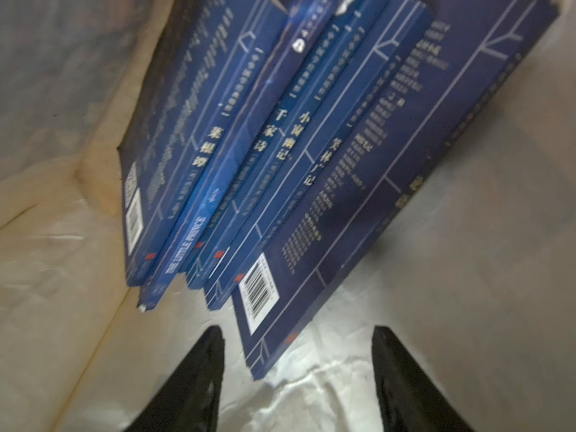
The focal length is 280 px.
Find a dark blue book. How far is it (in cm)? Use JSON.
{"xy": [272, 152], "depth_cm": 14.0}
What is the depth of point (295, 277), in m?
0.137
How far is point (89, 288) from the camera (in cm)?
18.0
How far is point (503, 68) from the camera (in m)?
0.090
